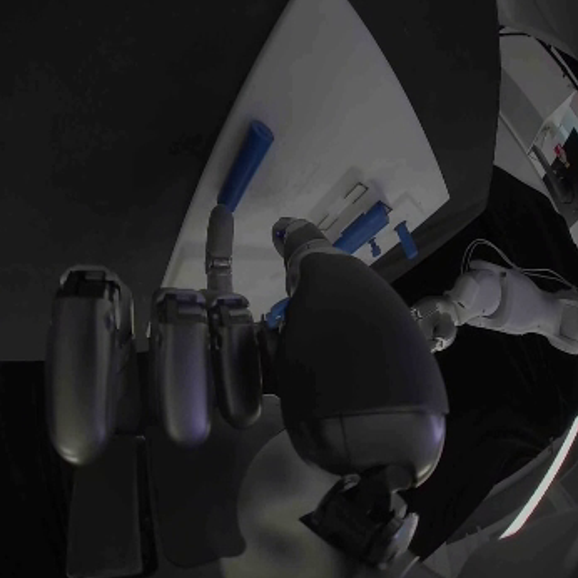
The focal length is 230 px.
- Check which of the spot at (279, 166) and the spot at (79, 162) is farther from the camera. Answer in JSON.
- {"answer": "spot at (279, 166)"}
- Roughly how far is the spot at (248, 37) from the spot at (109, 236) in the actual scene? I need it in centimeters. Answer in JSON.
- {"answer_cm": 14.5}
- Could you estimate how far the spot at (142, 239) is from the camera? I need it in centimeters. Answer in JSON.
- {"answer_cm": 14.9}
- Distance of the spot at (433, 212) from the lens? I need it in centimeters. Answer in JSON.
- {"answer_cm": 35.0}
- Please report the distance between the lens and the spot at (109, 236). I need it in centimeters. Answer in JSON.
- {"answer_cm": 13.0}
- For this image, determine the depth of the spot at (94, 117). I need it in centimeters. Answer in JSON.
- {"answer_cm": 6.7}
